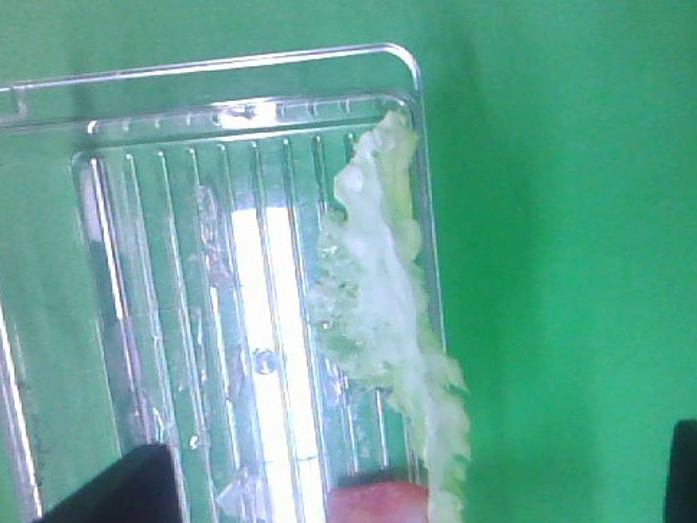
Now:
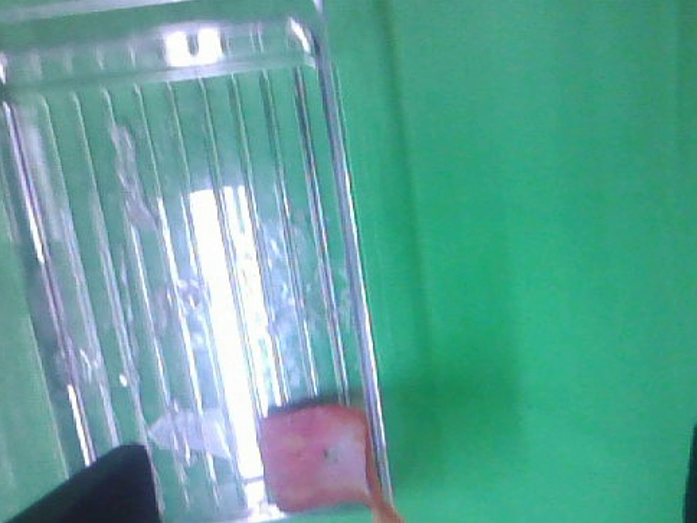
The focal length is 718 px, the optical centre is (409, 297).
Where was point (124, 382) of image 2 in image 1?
[195, 445]
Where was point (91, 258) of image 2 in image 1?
[167, 317]
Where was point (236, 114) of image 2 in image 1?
[322, 179]
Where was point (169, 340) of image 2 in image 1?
[241, 404]
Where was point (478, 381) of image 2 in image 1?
[556, 462]
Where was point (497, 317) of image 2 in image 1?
[579, 396]
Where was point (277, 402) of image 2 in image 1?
[346, 475]
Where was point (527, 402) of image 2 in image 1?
[608, 488]
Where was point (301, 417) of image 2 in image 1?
[370, 492]
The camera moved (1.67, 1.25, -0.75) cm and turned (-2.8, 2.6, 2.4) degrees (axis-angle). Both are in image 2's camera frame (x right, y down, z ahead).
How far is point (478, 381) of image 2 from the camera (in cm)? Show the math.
In image 1: (556, 462)
Lens distortion: small
Corrected for the turn = (556, 462) rotated by (2.8, -2.6, -2.4) degrees = (527, 419)
Shift in x = 527 - 478 = 49 px
Pixels from centre = 527 - 409 = 118 px
Depth = (focal length · move right - pixels from centre · move ahead) / shift = (718 · 1.67 - 118 · (-0.75)) / 49 = (1199.06 - (-88.5)) / 49 = 1287.56 / 49 = 26.3 cm
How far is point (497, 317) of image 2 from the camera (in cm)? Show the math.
In image 1: (579, 396)
Lens distortion: small
Corrected for the turn = (579, 396) rotated by (2.8, -2.6, -2.4) degrees = (547, 353)
Shift in x = 547 - 497 = 50 px
Pixels from centre = 547 - 409 = 138 px
Depth = (focal length · move right - pixels from centre · move ahead) / shift = (718 · 1.67 - 138 · (-0.75)) / 50 = (1199.06 - (-103.5)) / 50 = 1302.56 / 50 = 26.1 cm
